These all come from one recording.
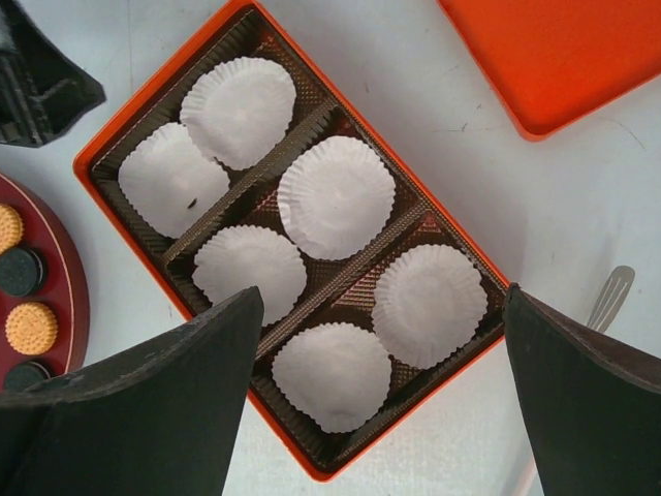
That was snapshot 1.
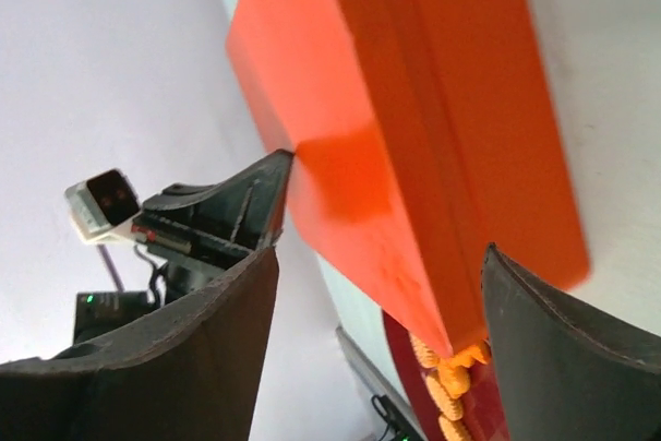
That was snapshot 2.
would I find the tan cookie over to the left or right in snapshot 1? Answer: left
